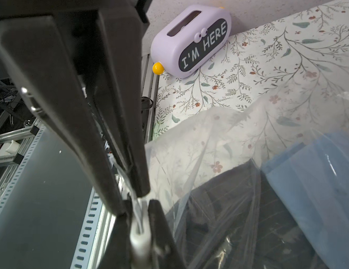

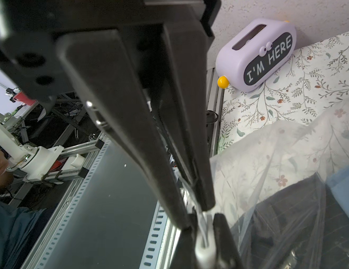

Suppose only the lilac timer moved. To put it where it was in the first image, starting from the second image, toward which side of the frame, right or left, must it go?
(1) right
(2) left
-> 2
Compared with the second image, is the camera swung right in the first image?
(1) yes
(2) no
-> 1
